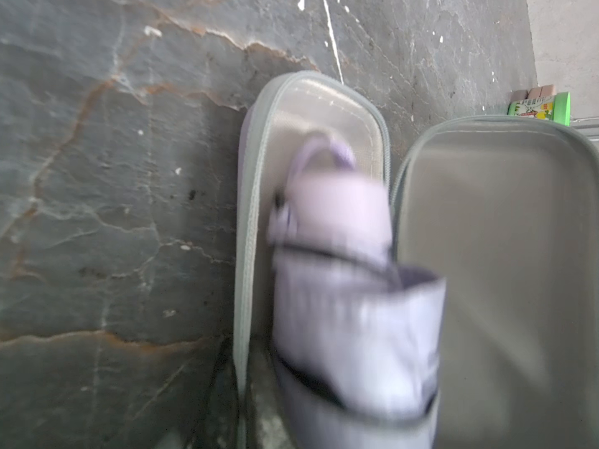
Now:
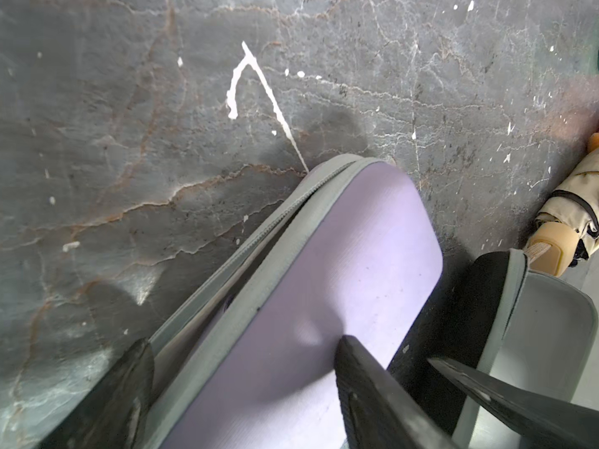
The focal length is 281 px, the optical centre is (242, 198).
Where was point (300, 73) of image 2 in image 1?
[346, 8]
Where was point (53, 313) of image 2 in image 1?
[113, 98]
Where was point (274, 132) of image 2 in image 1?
[326, 43]
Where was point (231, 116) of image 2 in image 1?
[300, 6]
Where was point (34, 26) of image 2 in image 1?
out of view
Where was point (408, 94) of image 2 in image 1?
[409, 80]
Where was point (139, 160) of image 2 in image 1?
out of view
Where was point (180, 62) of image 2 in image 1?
out of view
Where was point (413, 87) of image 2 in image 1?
[411, 75]
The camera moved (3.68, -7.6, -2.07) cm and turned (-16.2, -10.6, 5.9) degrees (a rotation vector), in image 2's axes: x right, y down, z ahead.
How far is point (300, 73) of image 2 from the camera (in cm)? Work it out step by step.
Same point in image 1: (346, 8)
Lens distortion: small, but non-square pixels can throw off triangulation
Depth ~ 11.5 cm
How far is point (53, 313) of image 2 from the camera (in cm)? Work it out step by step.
Same point in image 1: (113, 98)
Lens distortion: small, but non-square pixels can throw off triangulation
Depth ~ 8.9 cm
